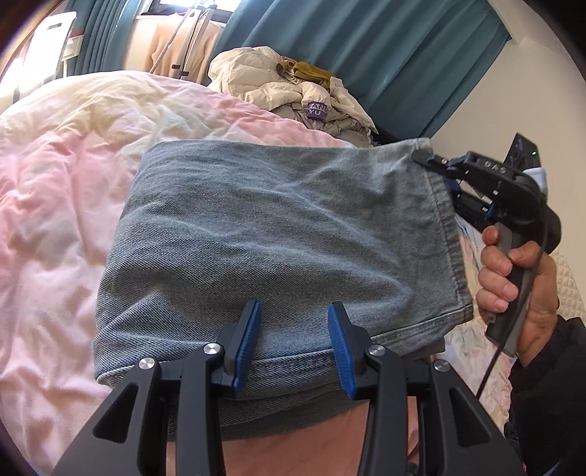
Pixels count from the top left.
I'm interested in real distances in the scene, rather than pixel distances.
### Can you estimate how far the spot at pixel 385,67 is from the spot at pixel 138,300? A rough figure will do. Reply in plain English.
Going straight from the spot at pixel 138,300 to the spot at pixel 385,67 covers 169 cm.

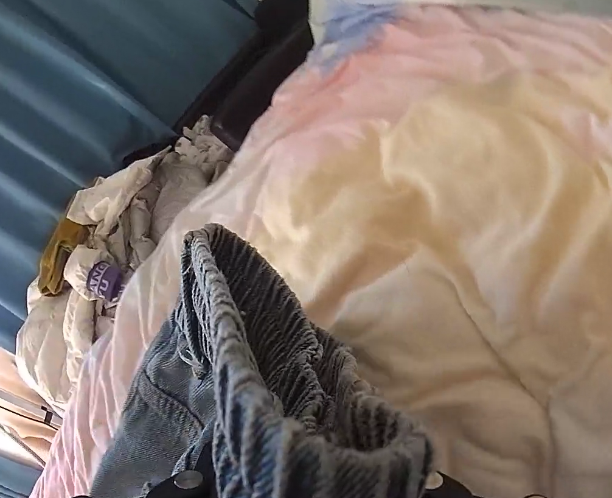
### Can you estimate how far the spot at pixel 269,481 is from the spot at pixel 27,313? A rough figure will do. Reply in plain English.
Going straight from the spot at pixel 27,313 to the spot at pixel 269,481 covers 152 cm.

